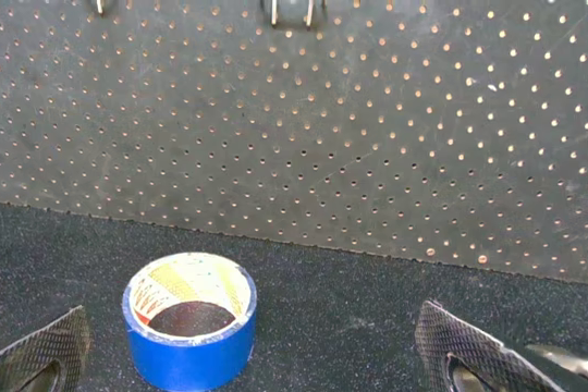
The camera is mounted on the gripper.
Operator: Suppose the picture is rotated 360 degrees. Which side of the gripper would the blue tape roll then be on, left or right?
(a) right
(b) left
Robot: b
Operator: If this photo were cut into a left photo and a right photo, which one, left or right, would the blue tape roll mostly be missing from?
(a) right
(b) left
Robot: a
